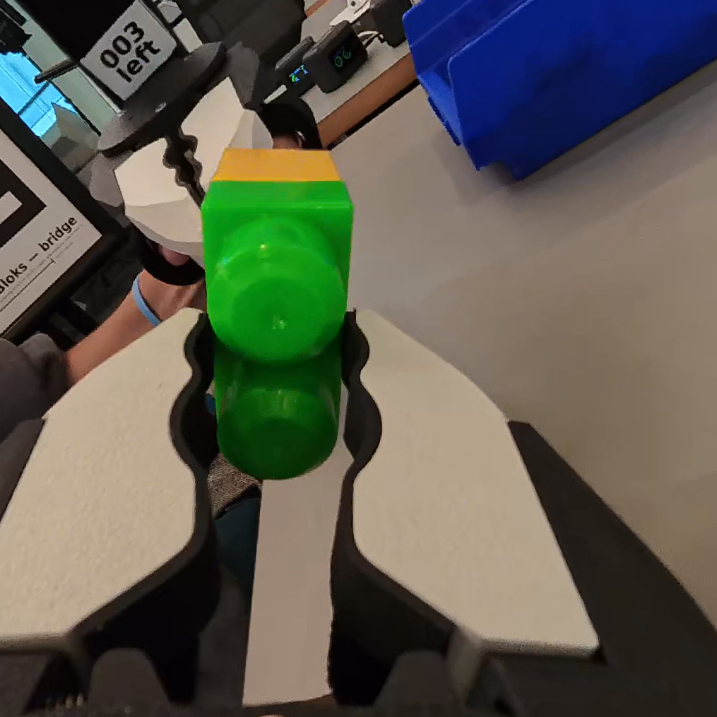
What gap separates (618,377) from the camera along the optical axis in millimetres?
263

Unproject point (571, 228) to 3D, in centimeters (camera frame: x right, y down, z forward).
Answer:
(11.8, -7.5, 35.0)

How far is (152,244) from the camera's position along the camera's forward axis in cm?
23.3

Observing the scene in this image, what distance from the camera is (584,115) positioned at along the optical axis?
39.5 centimetres

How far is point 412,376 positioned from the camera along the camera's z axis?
0.107m

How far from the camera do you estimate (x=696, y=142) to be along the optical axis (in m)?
0.342

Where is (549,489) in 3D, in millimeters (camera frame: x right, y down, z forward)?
(26, 18, 86)

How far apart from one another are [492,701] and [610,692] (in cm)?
1.2

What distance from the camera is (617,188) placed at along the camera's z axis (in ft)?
1.161

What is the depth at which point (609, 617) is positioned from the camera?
0.227ft

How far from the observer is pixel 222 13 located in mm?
2374

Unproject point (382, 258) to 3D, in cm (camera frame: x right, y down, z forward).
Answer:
(1.4, -7.9, 45.7)

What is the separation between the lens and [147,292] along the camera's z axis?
15.13 inches
